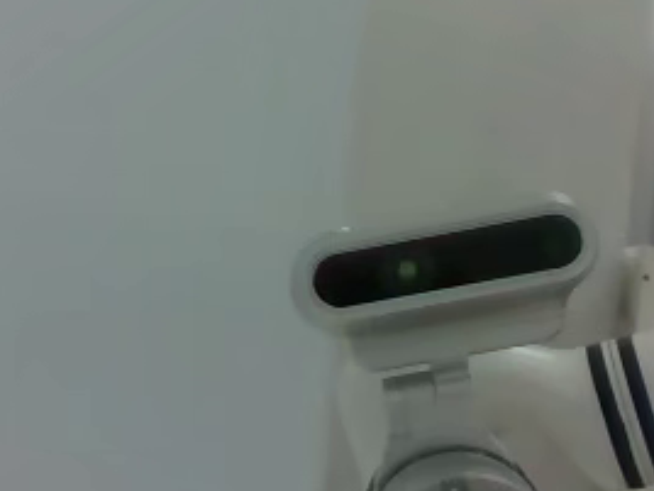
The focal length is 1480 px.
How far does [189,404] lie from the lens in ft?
2.782

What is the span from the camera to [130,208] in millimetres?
854

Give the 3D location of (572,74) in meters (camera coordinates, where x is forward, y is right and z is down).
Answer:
(1.871, 0.301, -0.212)

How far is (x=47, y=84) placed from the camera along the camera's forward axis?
859mm

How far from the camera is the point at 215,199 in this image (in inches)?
33.57

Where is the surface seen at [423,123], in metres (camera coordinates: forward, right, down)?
(1.870, 0.120, -0.153)

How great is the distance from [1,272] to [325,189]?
0.640 ft

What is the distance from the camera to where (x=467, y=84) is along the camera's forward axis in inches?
73.57

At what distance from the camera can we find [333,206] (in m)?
0.852

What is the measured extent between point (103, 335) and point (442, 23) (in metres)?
1.106

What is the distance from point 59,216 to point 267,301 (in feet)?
0.430

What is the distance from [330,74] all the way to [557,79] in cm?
106.0

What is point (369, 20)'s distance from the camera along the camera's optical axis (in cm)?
85.8

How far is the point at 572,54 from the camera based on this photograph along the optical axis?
187.0 centimetres

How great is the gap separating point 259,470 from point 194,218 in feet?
0.488

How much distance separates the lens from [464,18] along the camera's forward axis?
187.0 centimetres

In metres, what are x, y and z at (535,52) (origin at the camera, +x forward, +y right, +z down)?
(1.868, 0.257, -0.239)
